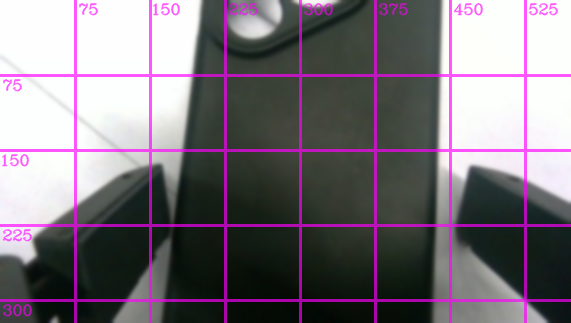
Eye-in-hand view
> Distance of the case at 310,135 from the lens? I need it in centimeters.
9 cm
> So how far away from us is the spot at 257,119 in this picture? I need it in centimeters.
9 cm
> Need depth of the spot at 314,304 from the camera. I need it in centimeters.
8 cm
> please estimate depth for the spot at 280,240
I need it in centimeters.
8 cm
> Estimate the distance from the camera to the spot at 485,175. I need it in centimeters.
7 cm
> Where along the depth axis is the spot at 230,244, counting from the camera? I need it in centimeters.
8 cm
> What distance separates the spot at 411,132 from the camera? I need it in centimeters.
9 cm
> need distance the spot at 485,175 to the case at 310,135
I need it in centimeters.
5 cm
